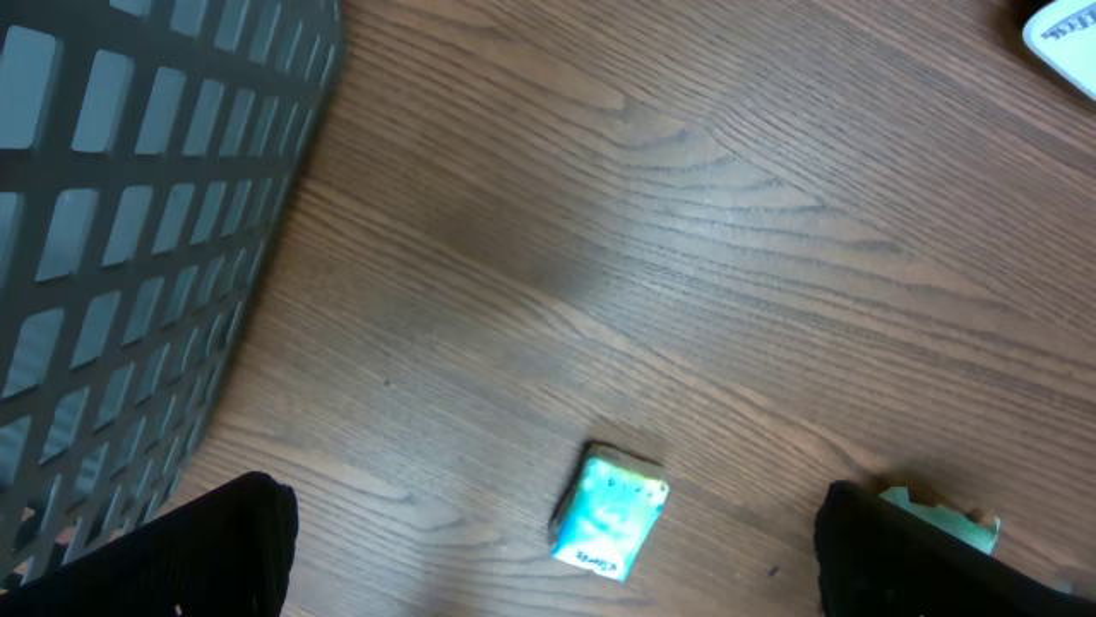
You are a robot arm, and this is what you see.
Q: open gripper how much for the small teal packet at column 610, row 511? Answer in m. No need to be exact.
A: About 0.05 m.
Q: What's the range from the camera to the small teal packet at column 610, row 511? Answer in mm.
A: About 338 mm.
